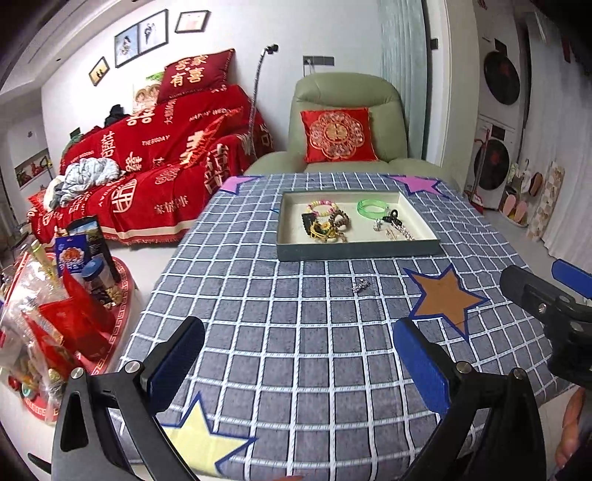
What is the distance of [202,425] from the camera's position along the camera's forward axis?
0.173 metres

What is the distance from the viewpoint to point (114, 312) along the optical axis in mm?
522

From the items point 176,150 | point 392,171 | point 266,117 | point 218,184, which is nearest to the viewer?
point 392,171

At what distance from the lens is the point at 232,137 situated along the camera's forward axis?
1023 mm

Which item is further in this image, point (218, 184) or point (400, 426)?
point (218, 184)

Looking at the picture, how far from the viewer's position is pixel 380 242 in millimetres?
351

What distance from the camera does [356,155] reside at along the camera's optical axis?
1150 millimetres

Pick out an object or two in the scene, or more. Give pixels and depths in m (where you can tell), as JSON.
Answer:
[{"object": "shallow grey-green tray", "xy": [355, 252], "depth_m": 0.364}, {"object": "green armchair", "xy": [346, 92], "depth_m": 1.197}, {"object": "grey checked cloth", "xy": [315, 370], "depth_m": 0.230}, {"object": "green bangle", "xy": [371, 207]}, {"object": "red-covered sofa", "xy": [155, 155], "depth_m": 1.486}]

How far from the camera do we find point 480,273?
12.70 inches

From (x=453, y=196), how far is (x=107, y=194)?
1.913 meters

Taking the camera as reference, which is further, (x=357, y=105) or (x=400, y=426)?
(x=357, y=105)

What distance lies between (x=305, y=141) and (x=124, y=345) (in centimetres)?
134.4

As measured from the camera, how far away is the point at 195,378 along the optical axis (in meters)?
0.219

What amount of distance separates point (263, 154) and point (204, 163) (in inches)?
24.72

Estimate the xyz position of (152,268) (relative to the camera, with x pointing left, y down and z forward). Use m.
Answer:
(0.915, 0.094, 1.224)

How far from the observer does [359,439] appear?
16.3cm

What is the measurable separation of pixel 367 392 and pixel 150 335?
0.291 m

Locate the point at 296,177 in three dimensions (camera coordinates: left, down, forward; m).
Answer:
(0.007, -0.238, 0.692)
